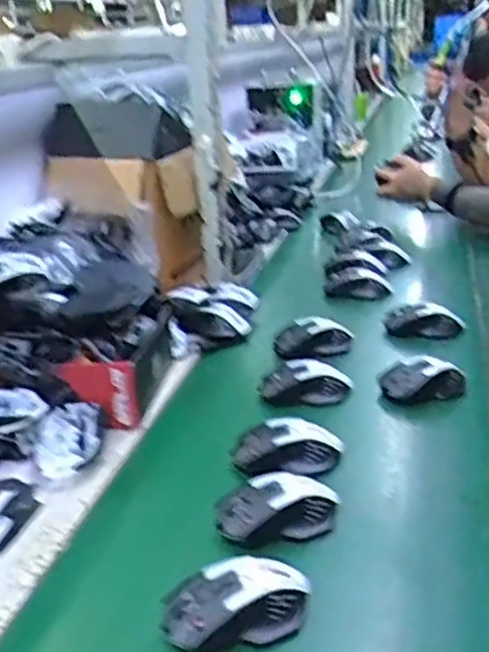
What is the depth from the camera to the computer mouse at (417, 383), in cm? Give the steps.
Edges: (379, 386), (465, 375)
True span across the line of sight ≈ 10.9 cm
Span in the image = √((465 − 379)² + (386 − 375)²) = 87 px
Focal length ≈ 700 px
Depth = focal length × true span ÷ span in the image = 700 × 10.9 ÷ 87 = 87.7 cm
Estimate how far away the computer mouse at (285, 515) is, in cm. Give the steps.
Edges: (216, 517), (339, 499)
True span across the line of sight ≈ 11.7 cm
Span in the image = √((339 − 216)² + (517 − 499)²) = 124 px
Depth = focal length × true span ÷ span in the image = 700 × 11.7 ÷ 124 = 66.0 cm
